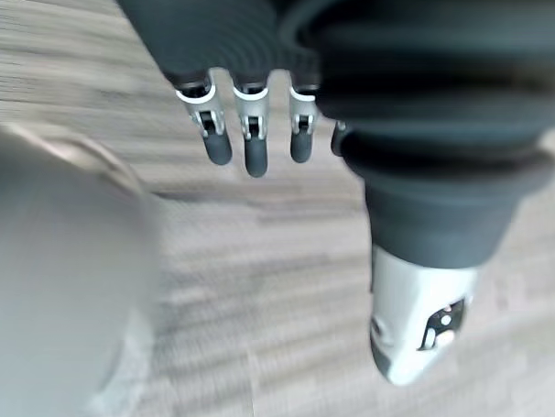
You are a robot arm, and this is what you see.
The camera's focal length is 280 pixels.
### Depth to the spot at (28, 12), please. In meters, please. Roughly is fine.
0.50

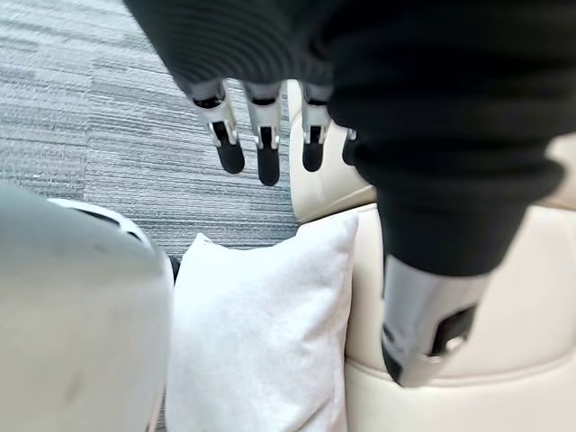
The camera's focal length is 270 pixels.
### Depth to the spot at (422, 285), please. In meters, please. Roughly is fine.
0.07

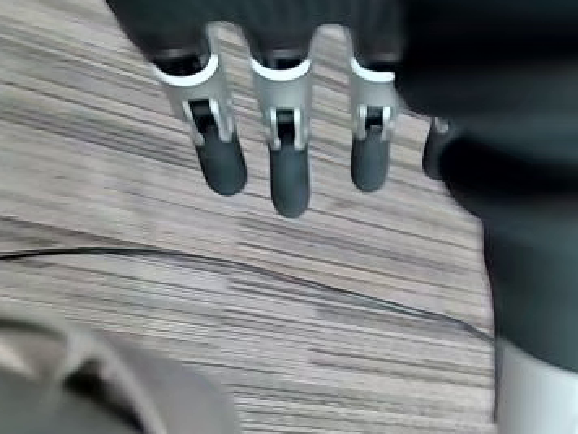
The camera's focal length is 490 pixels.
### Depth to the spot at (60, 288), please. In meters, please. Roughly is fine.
0.53

